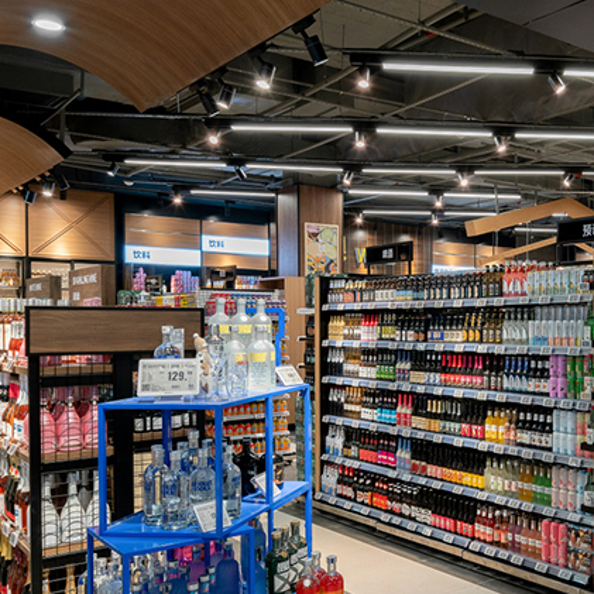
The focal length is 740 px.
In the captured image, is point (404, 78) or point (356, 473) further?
point (404, 78)

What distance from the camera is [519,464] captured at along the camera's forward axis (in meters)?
5.15

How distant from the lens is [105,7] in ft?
16.8

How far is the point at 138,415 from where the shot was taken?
159 inches

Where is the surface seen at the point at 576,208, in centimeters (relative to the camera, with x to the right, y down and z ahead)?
(457, -145, 1157)

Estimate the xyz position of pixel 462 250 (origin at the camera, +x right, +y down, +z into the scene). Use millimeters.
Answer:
(4800, -1347, 20874)

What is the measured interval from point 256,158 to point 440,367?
6.15 meters

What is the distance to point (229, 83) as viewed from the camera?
8.46 metres

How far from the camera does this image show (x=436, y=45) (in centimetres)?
885

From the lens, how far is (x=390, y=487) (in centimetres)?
641

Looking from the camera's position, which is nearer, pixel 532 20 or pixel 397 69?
pixel 532 20

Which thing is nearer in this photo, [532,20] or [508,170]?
[532,20]

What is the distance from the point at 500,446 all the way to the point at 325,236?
866 cm

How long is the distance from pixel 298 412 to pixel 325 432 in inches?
120

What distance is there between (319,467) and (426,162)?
594cm

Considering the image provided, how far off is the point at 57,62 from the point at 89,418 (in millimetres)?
6602

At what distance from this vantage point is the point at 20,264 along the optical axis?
47.8 ft

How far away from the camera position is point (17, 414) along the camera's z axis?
4378mm

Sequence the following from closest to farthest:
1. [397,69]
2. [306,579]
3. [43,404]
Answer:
[306,579], [43,404], [397,69]

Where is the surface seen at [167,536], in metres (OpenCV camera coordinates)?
(-0.48, 0.92, 2.88)

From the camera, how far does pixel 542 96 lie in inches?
375

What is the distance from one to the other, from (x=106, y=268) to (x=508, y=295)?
9.32ft

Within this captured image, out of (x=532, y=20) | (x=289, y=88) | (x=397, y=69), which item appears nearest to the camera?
(x=532, y=20)
